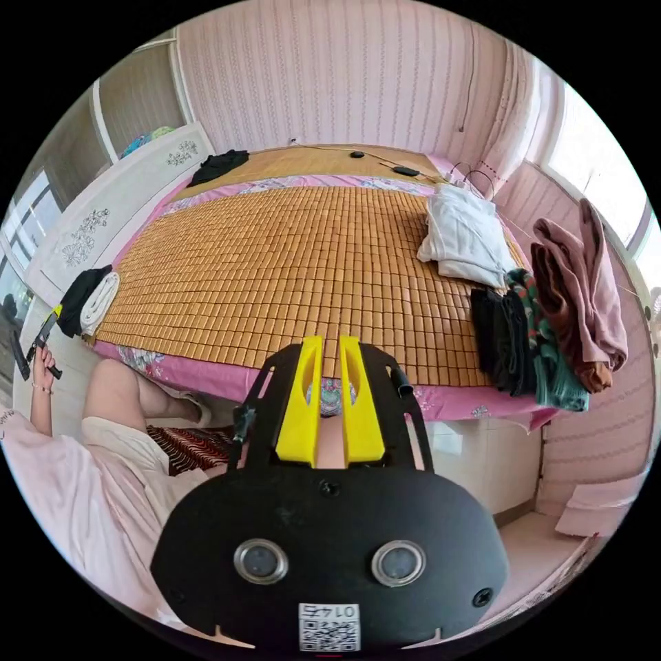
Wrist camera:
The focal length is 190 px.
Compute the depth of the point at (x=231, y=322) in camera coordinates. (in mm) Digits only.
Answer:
379
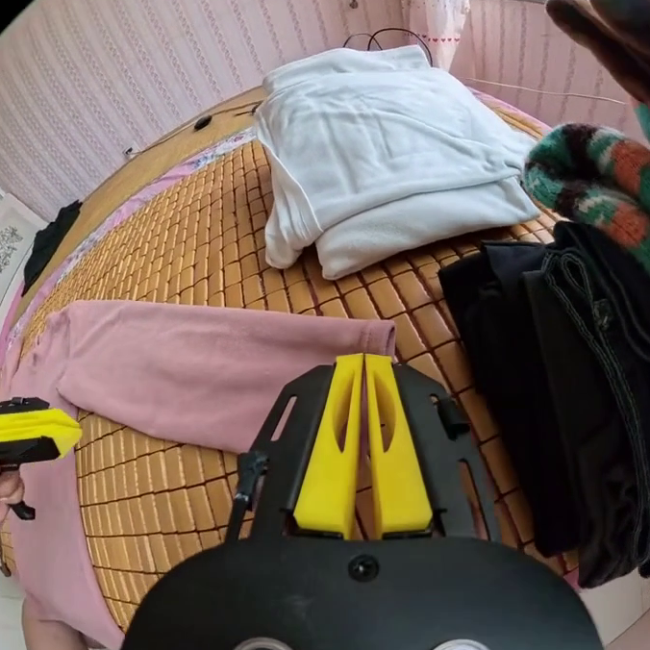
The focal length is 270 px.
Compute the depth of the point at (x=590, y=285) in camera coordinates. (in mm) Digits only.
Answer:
102
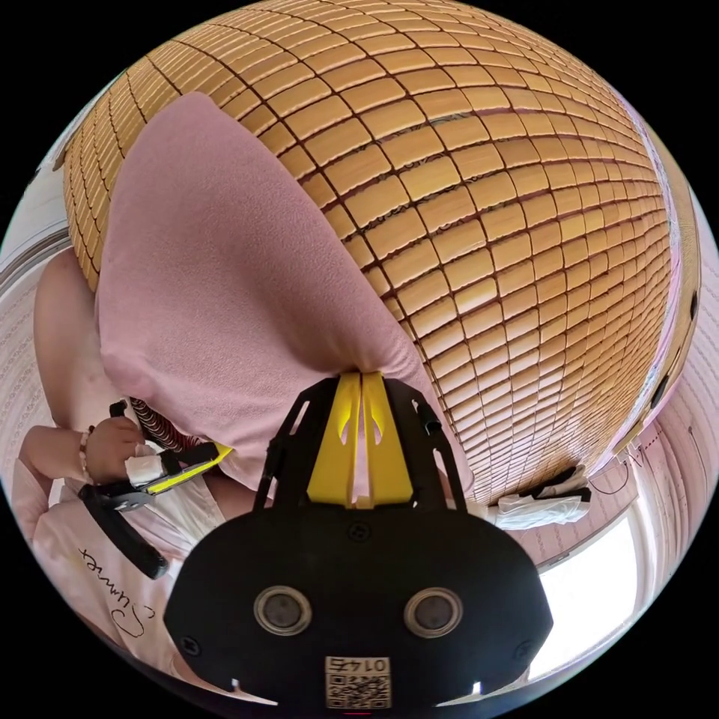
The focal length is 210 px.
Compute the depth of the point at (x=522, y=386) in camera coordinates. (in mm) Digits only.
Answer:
214
